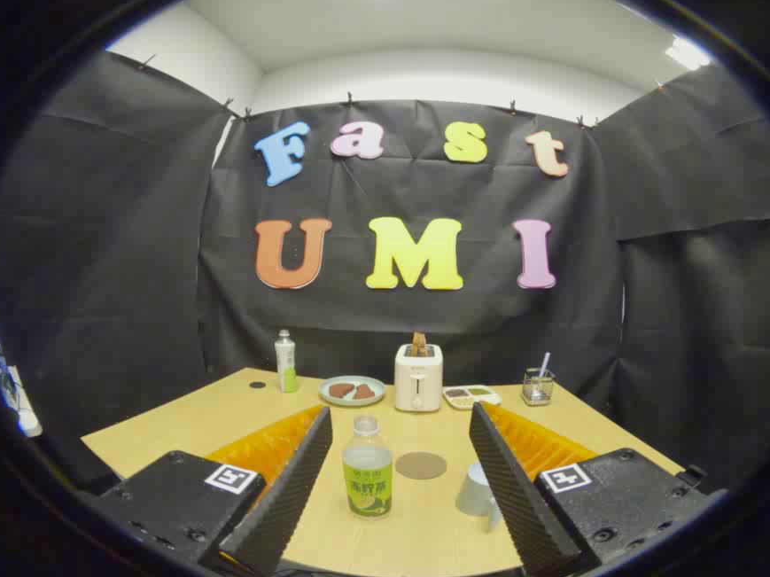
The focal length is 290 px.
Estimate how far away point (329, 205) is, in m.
1.050
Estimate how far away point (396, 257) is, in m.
1.022
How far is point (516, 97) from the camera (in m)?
1.032
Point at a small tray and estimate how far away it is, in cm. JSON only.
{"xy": [471, 396], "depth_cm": 76.5}
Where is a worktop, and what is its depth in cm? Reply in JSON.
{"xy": [194, 420], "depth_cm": 47.2}
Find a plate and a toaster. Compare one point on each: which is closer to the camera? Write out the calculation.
Plate: pixel (352, 391), depth ≈ 80.6 cm
Toaster: pixel (419, 376), depth ≈ 69.3 cm
Comparison: 69.3 < 80.6
Closer: toaster
